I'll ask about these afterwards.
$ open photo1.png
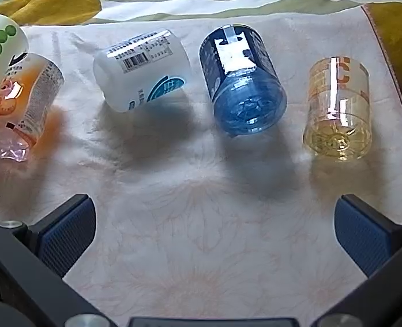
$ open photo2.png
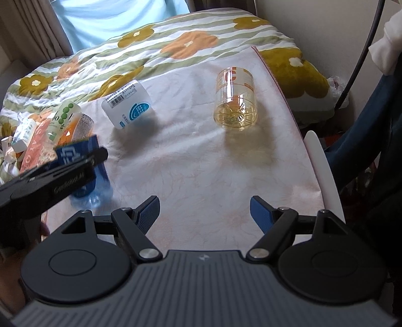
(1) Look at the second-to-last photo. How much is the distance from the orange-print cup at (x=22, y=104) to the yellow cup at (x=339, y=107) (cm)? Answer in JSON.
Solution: {"result_cm": 26.6}
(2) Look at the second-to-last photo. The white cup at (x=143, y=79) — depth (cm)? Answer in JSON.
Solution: {"result_cm": 36.8}
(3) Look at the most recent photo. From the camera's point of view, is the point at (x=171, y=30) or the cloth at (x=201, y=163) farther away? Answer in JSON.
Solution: {"result": "point at (x=171, y=30)"}
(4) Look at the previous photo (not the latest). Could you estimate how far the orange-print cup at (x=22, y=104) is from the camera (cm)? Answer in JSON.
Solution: {"result_cm": 34.0}
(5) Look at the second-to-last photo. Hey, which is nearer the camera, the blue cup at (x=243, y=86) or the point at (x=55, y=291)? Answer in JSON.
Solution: {"result": "point at (x=55, y=291)"}
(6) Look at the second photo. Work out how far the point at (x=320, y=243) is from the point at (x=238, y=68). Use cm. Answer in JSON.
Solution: {"result_cm": 25.4}
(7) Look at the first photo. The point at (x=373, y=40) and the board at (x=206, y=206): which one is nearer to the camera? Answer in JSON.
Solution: {"result": "board at (x=206, y=206)"}
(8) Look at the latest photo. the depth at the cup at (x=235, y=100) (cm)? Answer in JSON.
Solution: {"result_cm": 22.6}
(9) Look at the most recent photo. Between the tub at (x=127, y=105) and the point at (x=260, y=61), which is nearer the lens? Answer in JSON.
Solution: {"result": "tub at (x=127, y=105)"}
